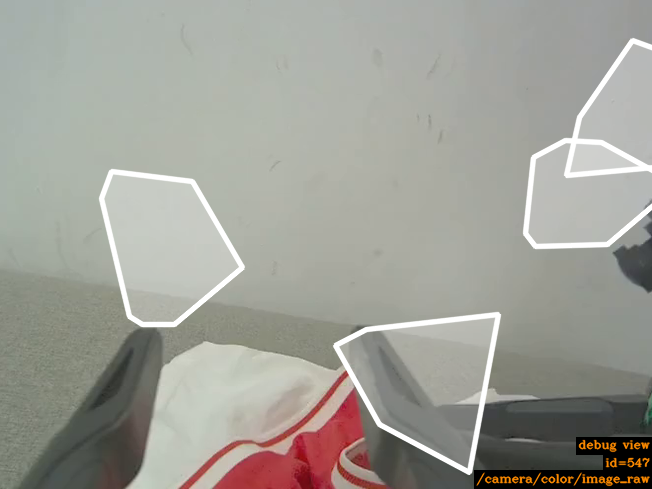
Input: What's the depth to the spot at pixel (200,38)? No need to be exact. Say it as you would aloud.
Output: twenty inches
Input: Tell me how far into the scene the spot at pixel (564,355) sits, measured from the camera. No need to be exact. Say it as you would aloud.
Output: twenty-nine inches
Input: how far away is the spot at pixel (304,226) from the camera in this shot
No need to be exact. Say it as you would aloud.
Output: twenty-four inches
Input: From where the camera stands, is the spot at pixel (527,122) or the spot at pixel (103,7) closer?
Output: the spot at pixel (103,7)
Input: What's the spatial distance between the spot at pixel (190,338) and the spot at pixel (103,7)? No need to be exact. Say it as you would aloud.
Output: fourteen inches
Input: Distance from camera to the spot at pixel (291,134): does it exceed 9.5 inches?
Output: yes
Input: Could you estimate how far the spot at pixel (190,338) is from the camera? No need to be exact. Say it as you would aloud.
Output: fifteen inches
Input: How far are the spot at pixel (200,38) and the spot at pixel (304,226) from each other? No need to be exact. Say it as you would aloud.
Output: nine inches
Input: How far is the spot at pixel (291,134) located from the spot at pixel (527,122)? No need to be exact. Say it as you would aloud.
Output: eleven inches
